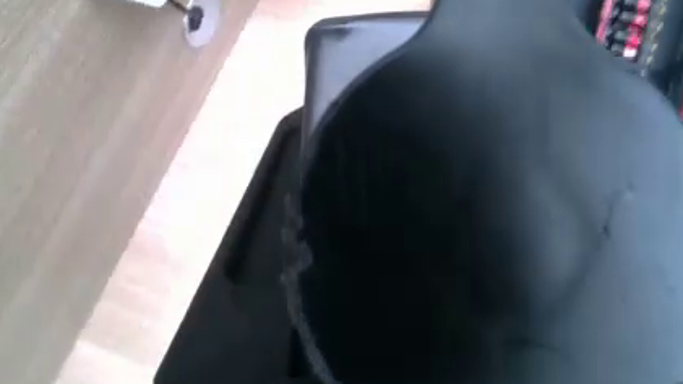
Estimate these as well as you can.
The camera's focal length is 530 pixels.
Range to the point at x=145, y=383? Roughly is fine. Tell me briefly. -> Looks like 50cm.
Is it the case that the point at x=245, y=83 is closer to the camera than the point at x=122, y=41? -> No.
I'm trying to tell which is farther from the camera, the point at x=80, y=64 or the point at x=244, y=119. Answer in a sentence. -> The point at x=244, y=119 is further away.
Distance of the point at x=208, y=230 from the lens? Roughly is fine. Answer in a sentence. -> It's 53cm away.
Can you measure the point at x=245, y=83 to the point at x=244, y=119? Roughly is fine. Tell me briefly. -> Straight line: 4cm.
How far away does the point at x=83, y=132 sit from the point where this was shot? Roughly is fine. Answer in a sentence. -> I'd say 41cm.
Judging from the image, how far is the point at x=145, y=383 from the point at x=80, y=64? Roughly is fine. Tell me briefly. -> About 29cm, straight-line.
